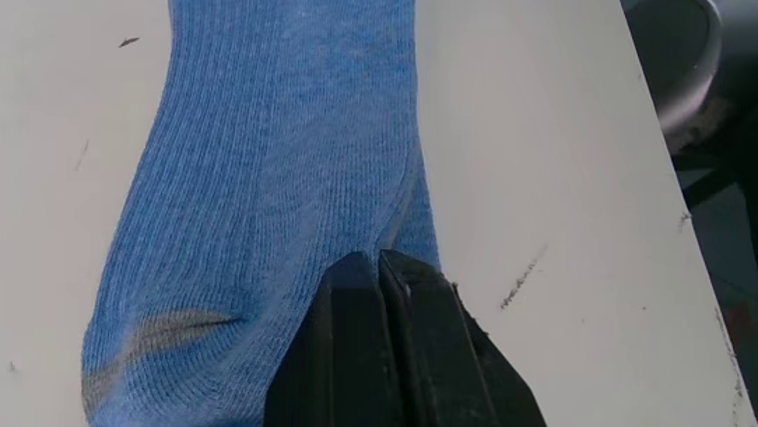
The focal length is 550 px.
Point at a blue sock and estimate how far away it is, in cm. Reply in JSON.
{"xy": [283, 165], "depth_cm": 13.4}
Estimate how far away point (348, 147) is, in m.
0.130
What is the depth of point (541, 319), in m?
0.125
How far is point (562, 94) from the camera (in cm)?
15.6
